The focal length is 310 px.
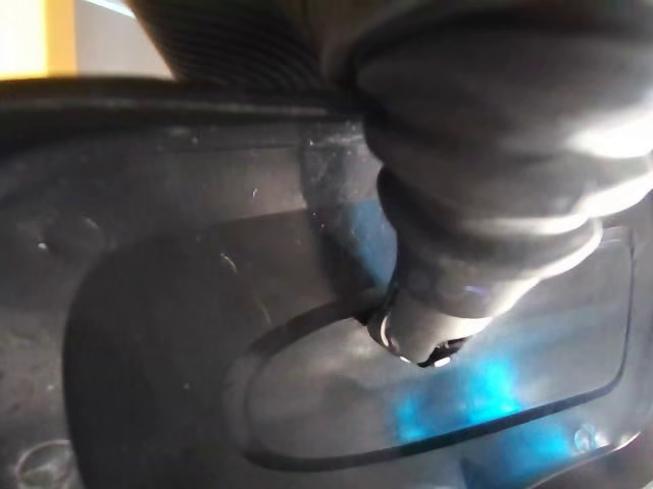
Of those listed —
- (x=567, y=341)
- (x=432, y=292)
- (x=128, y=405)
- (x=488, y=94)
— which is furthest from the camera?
(x=567, y=341)

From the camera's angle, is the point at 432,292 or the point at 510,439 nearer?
the point at 432,292

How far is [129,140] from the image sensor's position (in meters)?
0.080

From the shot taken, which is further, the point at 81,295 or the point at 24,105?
the point at 81,295

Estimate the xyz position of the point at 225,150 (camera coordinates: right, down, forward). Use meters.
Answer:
(-0.031, -0.029, 0.086)

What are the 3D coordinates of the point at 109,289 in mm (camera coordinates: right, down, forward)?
(-67, 11, 92)

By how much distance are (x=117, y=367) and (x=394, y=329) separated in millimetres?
89

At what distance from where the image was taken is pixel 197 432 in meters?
0.111

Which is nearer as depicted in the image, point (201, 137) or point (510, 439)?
point (201, 137)

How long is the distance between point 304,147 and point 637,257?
17.1 centimetres

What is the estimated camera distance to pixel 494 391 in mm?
149

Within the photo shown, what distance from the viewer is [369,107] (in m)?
0.072

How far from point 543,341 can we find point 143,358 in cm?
17.1

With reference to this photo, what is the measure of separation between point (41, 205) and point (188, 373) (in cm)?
6.4

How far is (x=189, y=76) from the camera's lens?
4.01 inches

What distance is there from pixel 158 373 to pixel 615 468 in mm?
254

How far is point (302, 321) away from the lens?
0.353 ft

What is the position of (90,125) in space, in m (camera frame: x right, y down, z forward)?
(-0.059, -0.031, 0.074)

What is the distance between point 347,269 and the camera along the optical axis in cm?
10.3

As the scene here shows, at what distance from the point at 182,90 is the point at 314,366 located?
3.82 inches

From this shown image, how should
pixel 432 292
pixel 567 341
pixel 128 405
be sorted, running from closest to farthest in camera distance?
1. pixel 432 292
2. pixel 128 405
3. pixel 567 341

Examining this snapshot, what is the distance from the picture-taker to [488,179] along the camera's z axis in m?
0.056

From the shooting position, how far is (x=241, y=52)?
0.095 metres
